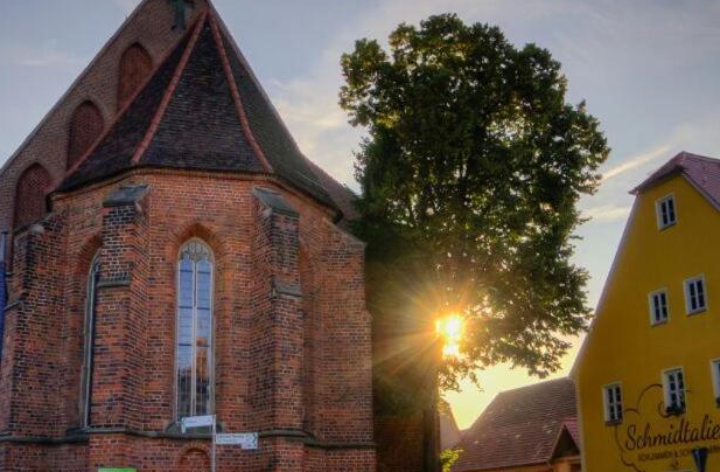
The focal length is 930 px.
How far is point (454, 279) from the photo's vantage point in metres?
24.2

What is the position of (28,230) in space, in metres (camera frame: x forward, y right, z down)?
(19.69, -7.21, -0.12)

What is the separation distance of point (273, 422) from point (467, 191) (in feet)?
30.2

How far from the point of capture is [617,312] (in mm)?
29012

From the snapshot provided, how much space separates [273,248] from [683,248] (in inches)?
523

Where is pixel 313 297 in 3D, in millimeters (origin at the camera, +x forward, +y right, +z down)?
(20786, -1051, 1368)

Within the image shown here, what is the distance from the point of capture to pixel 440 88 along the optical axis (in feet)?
78.4

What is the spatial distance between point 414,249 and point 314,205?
3.32 meters

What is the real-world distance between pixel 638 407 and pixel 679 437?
6.02 feet

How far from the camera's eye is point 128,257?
59.1ft

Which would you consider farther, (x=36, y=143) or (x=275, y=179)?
(x=36, y=143)

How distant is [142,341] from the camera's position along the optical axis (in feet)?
59.2

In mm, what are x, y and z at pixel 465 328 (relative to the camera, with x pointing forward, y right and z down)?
(24373, 2678, 2397)

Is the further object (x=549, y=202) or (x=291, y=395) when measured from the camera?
(x=549, y=202)

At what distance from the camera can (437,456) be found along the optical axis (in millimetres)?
23884

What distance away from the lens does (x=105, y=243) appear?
18134mm

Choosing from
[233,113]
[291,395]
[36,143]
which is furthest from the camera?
[36,143]

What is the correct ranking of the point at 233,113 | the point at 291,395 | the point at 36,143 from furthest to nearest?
the point at 36,143 > the point at 233,113 > the point at 291,395

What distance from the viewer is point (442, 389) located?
2498 centimetres

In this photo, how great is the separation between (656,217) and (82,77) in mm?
17449

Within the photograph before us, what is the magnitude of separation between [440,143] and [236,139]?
18.5 feet

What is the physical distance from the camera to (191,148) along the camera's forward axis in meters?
19.9
